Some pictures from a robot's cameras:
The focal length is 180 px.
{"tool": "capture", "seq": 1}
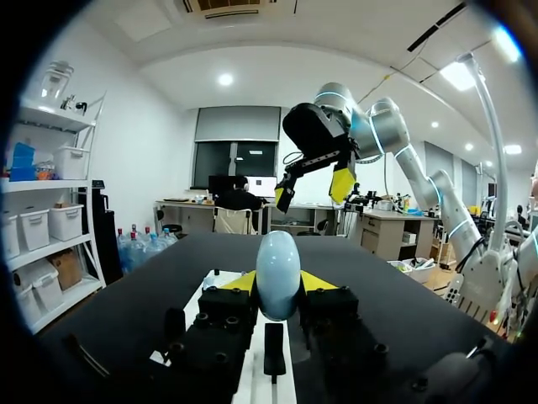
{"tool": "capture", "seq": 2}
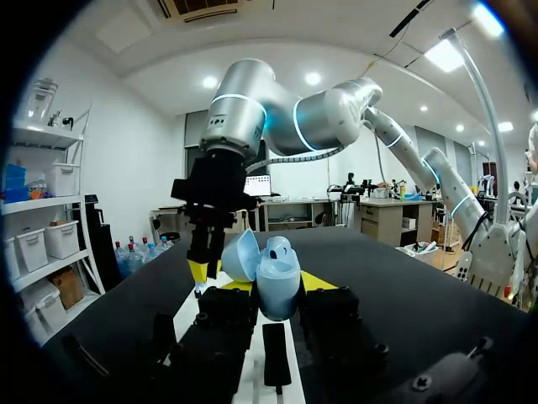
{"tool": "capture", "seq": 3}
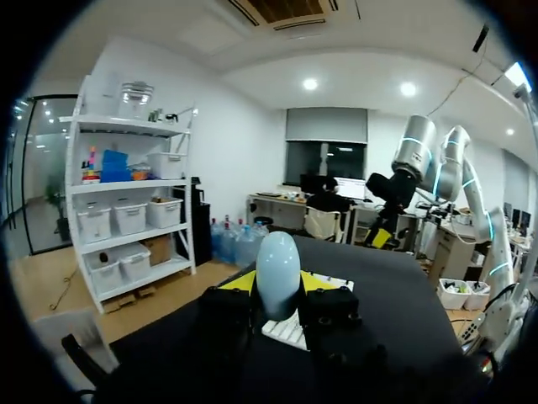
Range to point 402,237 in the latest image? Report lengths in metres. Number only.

1.68

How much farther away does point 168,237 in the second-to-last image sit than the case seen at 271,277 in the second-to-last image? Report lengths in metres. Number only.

1.76

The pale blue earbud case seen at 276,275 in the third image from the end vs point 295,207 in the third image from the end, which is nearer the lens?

pale blue earbud case seen at 276,275 in the third image from the end

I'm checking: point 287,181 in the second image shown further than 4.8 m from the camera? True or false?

false

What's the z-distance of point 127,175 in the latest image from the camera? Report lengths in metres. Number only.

0.97

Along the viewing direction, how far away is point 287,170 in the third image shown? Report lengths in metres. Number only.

3.44

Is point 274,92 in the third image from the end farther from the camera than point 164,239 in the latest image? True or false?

true

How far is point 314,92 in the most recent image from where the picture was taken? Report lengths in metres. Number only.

2.31

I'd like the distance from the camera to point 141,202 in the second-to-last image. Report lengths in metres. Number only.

1.90

